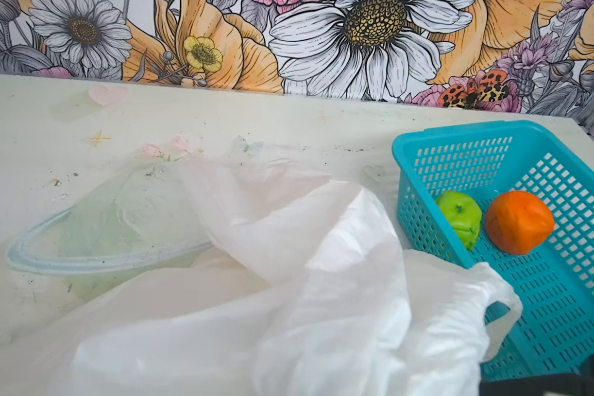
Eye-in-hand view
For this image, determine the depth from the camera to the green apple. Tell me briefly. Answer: The depth is 38.7cm.
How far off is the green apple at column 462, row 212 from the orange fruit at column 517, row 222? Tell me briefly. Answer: Straight line: 8.7cm.
